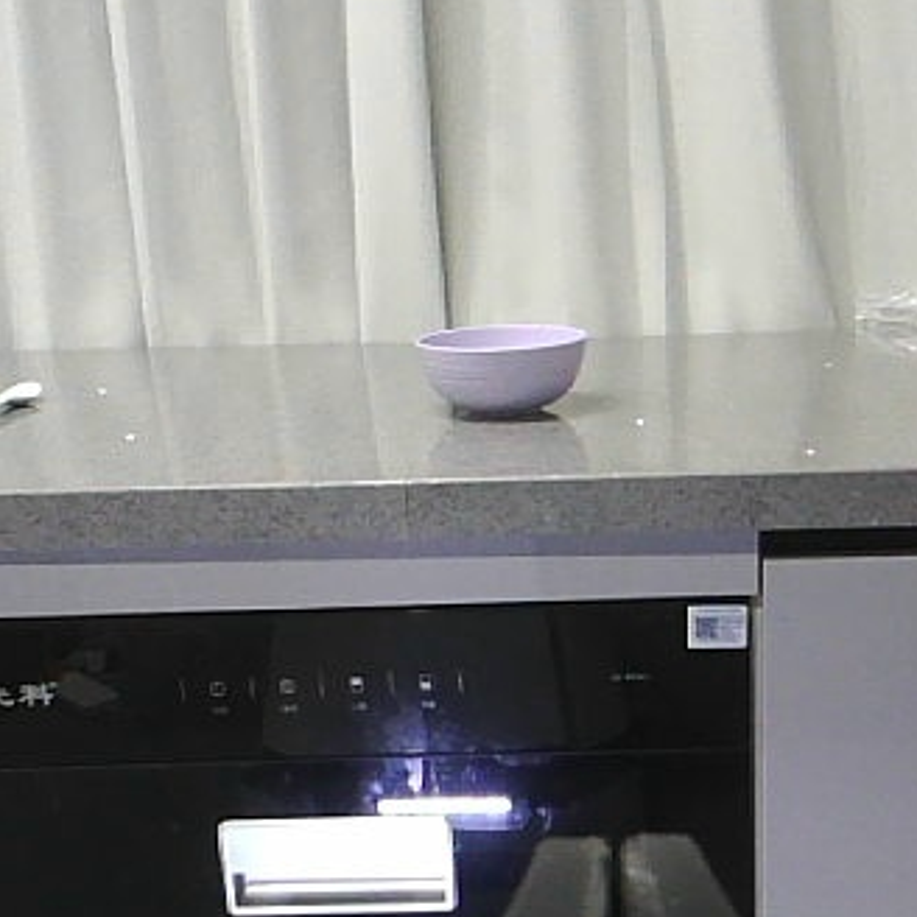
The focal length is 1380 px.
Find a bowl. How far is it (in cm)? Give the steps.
Pixel: (493, 370)
Edge pixels: (426, 369), (577, 369)
Span in the image = 577 - 426 = 151 px
Physical span ≈ 11.2 cm
Depth = focal length · physical span / span in the image = 1380 · 11.2 / 151 = 102.4 cm
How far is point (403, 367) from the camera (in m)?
1.292
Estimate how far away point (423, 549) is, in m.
0.896
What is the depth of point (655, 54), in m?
1.412
